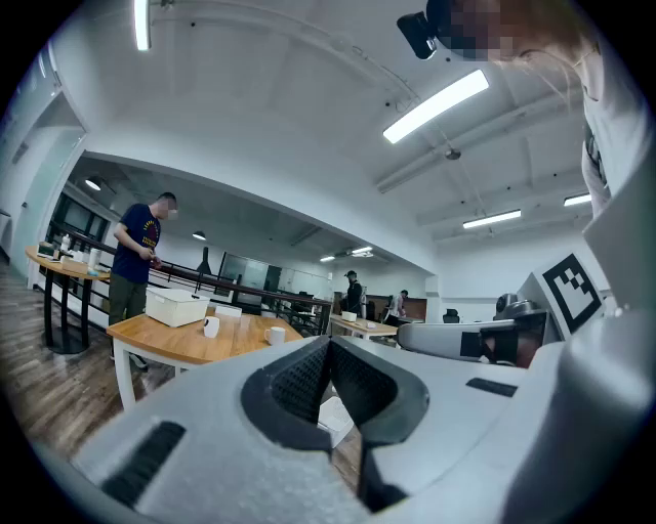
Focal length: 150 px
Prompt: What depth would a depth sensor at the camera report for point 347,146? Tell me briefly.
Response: Approximately 236 cm.

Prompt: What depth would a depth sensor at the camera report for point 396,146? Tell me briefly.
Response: Approximately 212 cm.

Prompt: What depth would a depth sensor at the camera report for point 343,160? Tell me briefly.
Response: Approximately 262 cm.

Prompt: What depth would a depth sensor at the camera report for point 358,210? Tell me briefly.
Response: Approximately 263 cm.

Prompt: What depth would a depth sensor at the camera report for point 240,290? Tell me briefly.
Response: Approximately 161 cm.

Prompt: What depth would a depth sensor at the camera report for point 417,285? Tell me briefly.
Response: Approximately 451 cm.

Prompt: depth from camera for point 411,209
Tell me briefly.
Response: The depth is 340 cm.

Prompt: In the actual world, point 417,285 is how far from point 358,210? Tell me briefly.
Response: I'd say 344 cm.

